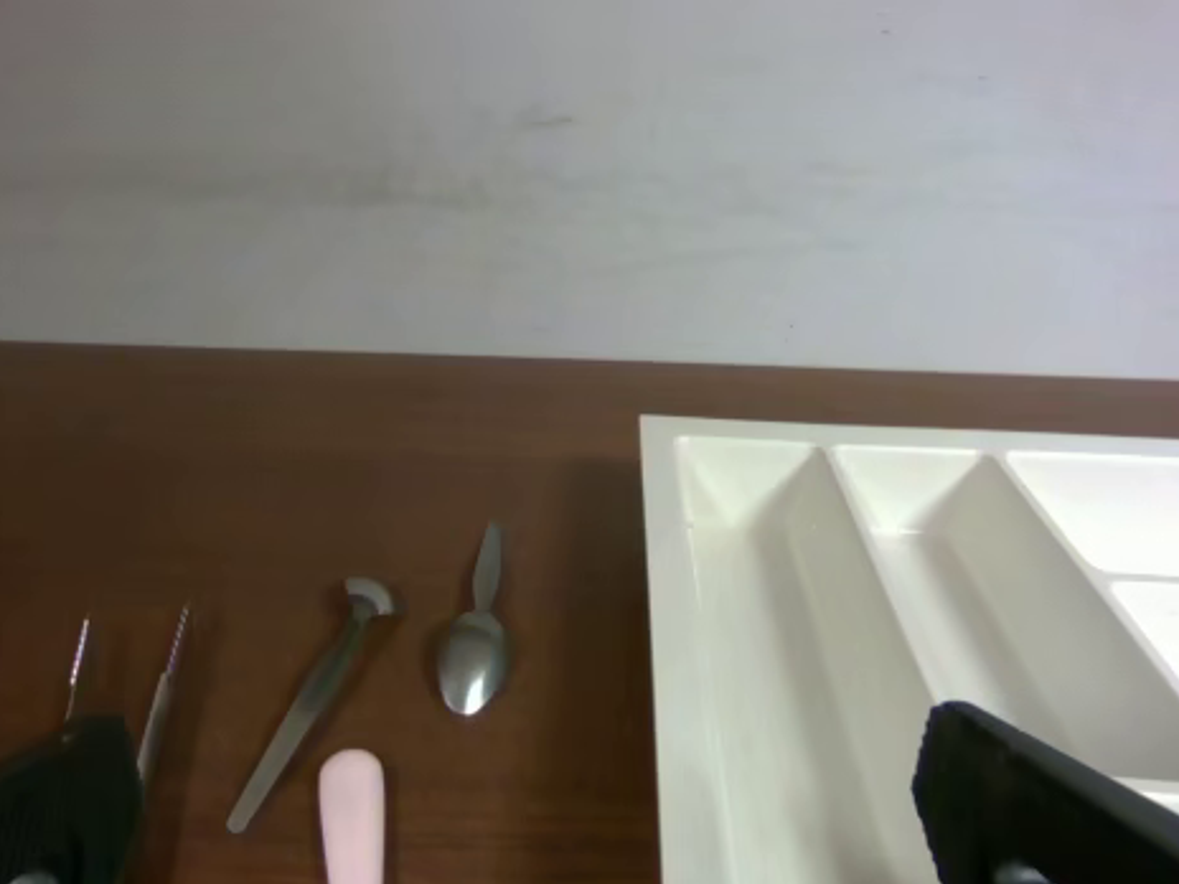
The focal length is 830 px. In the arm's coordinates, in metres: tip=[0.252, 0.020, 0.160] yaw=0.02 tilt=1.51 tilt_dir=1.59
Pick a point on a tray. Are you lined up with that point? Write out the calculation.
Tray: pixel (1081, 582)
Going straight down, the gripper lands: below the image
Offset right in the image ≈ 0.218 m
Offset up in the image ≈ 0.194 m
Image right, in the arm's axes = (cos(yaw), sin(yaw)) = (cos(0.02), sin(0.02)) = (1.000, 0.020)
Image up, in the arm's axes = (-sin(yaw), cos(yaw)) = (-0.020, 1.000)
Move = offset right × image right + offset up × image up = 0.218 × (1.000, 0.020) + 0.194 × (-0.020, 1.000) = (0.214, 0.198) m
Target = tip + move = (0.252, 0.020) + (0.214, 0.198) = (0.466, 0.218) m
Distance to move = √(0.214² + 0.198²) = 0.292 m
Lined up (within 0.02 m)? 0.292 ≥ 0.02, so no
